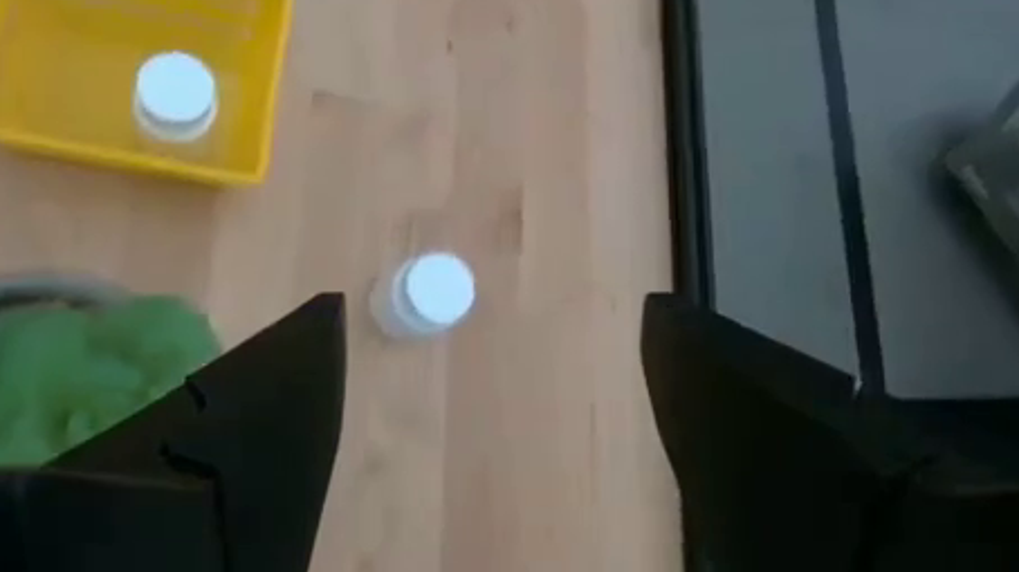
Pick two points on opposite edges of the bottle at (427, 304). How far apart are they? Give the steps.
Physical size ≈ 4.2 cm
Endpoints: (406, 261), (442, 334)
Size in the image = sqrt((442 - 406)^2 + (334 - 261)^2) = 81 px
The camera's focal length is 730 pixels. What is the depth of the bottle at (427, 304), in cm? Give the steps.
Depth = focal length * physical size / size in the image = 730 * 4.2 / 81 = 37.9 cm
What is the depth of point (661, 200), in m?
0.506
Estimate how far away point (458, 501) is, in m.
0.408
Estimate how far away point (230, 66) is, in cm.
43.1
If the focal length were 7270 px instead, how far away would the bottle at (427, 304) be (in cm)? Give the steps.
Depth = focal length * physical size / size in the image = 7270 * 4.2 / 81 = 377.0 cm
